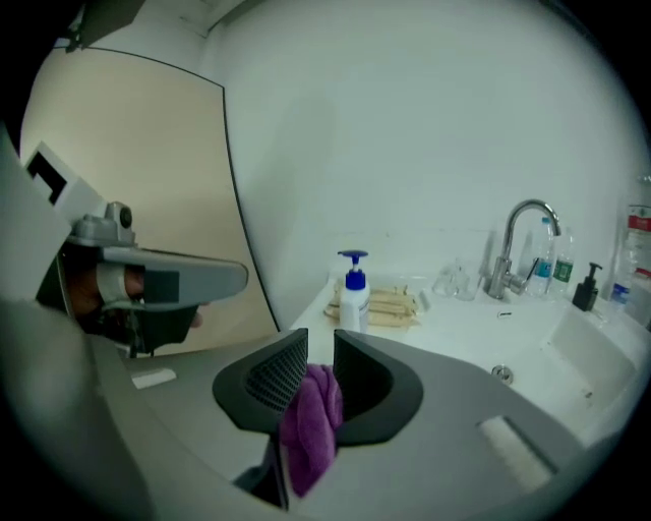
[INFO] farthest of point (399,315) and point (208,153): point (208,153)
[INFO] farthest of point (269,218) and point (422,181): point (269,218)
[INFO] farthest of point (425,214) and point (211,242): point (211,242)
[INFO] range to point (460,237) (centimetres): 34.7
